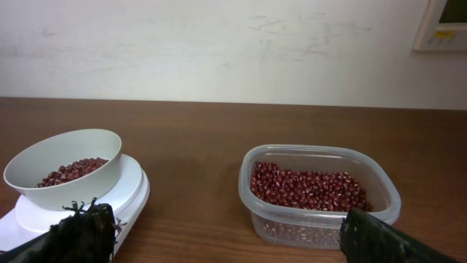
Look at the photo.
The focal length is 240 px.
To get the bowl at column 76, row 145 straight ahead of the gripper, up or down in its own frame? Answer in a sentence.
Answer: To aim directly at the bowl at column 76, row 145, the end effector must shift, in its own frame, down.
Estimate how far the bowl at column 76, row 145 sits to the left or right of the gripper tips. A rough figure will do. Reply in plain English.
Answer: Roughly 22 centimeters to the left for the bowl at column 76, row 145.
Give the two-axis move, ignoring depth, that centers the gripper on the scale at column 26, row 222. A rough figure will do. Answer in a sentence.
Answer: It needs 23 centimeters to the left and 13 centimeters down.
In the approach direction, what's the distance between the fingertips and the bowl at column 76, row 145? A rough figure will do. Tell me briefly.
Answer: Approximately 22 centimeters.
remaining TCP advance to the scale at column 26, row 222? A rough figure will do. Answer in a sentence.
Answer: It's 12 centimeters.
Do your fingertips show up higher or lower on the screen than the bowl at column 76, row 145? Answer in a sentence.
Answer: In the shot, the fingertips appear lower than the bowl at column 76, row 145.
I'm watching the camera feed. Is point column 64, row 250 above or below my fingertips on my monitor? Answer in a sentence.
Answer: In the picture, point column 64, row 250 is below the fingertips.
